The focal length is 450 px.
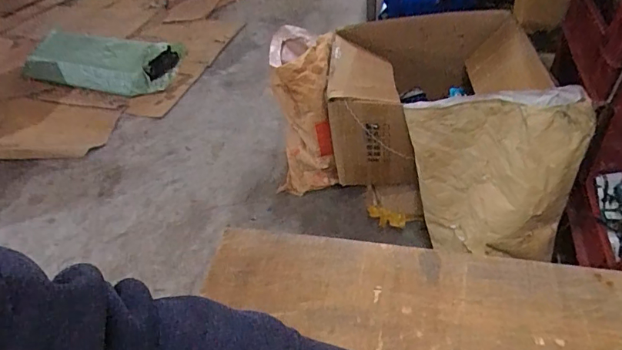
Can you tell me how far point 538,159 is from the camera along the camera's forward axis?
1051mm

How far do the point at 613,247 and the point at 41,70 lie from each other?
260.7cm

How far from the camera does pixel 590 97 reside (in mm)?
1044

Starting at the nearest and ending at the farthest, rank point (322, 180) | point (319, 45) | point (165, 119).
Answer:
1. point (319, 45)
2. point (322, 180)
3. point (165, 119)

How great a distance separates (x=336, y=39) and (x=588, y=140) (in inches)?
29.60

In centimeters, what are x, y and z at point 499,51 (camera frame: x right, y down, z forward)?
(55.8, -36.5, 132.0)

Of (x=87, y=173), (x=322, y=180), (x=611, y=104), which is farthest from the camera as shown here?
(x=87, y=173)

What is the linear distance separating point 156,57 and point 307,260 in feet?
6.426

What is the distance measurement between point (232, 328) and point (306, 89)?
124.6cm

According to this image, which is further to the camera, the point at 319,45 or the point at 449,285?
the point at 319,45

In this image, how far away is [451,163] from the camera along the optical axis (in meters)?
1.202

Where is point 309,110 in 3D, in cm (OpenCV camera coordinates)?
(-0.4, -21.0, 146.0)

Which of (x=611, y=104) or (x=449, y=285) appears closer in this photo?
(x=449, y=285)

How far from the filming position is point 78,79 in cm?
234.3

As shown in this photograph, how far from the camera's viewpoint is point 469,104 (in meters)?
1.116

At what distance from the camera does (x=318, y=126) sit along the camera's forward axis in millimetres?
1523

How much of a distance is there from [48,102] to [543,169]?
2233 millimetres

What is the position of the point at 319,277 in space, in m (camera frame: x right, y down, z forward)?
(0.012, 0.150, 0.659)

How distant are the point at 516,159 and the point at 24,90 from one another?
93.76 inches

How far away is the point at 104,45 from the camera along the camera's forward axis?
2.254 metres

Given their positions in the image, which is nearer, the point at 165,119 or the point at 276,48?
the point at 276,48

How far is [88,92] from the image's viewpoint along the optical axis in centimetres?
230.8

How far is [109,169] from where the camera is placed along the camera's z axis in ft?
6.310
